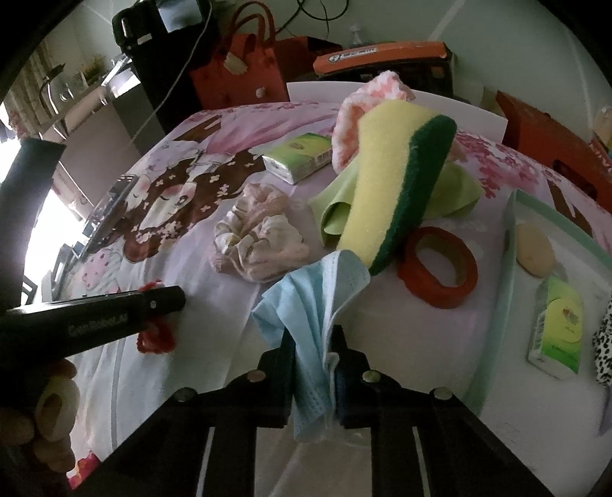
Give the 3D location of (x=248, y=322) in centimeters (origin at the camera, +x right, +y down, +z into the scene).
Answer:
(-4.0, 3.4, 14.7)

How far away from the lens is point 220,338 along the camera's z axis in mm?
144

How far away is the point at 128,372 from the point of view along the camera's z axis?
0.137m

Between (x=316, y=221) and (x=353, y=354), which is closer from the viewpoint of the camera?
(x=353, y=354)

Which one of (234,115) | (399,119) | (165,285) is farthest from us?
(234,115)

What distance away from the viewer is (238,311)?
152 millimetres

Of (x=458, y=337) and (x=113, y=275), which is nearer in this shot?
(x=458, y=337)

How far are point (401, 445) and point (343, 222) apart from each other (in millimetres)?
125

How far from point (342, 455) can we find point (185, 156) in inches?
15.51

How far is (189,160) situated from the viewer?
285mm

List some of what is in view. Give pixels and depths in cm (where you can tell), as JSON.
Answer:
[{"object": "tape roll", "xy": [440, 264], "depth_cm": 15.0}, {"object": "red felt bag", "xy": [245, 73], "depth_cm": 37.8}, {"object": "sponge", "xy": [398, 187], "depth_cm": 9.6}, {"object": "orange box", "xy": [379, 57]}, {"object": "counter", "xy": [77, 99]}, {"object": "face mask", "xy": [314, 306], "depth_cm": 10.7}]

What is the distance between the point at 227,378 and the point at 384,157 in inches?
5.80

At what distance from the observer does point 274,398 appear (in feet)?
0.229

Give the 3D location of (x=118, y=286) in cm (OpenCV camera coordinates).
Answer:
(-20.3, 1.7, 18.8)

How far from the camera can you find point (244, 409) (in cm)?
6.2

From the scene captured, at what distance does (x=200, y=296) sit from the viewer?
0.163 m

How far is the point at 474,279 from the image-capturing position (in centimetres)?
12.5

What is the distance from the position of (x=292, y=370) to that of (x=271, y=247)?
0.085 metres
